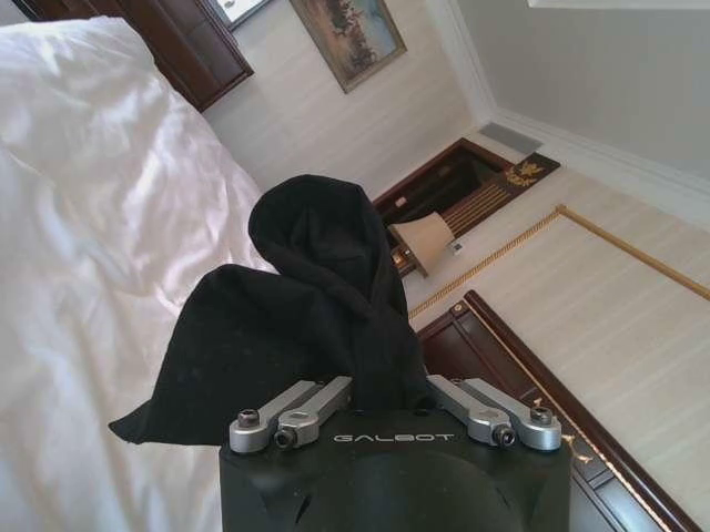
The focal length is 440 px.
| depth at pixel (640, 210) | 2.50 m. |
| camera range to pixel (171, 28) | 2.60 m. |
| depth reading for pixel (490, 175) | 3.69 m. |
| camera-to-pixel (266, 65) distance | 3.29 m. |
